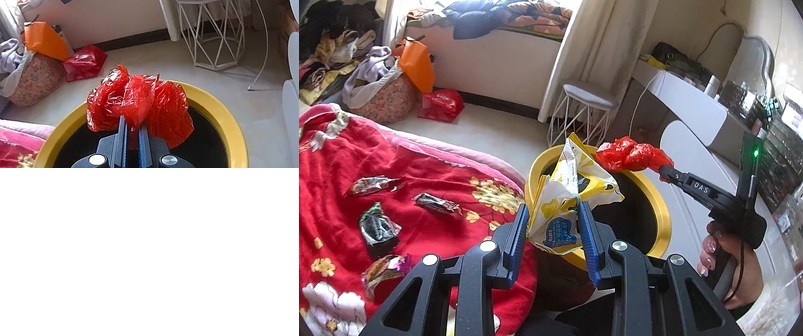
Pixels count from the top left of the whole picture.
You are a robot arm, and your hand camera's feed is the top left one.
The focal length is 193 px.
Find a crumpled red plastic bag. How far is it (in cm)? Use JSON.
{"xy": [139, 105], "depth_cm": 11.4}
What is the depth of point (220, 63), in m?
0.983
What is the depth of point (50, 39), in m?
1.436
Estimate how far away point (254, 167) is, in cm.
52.9
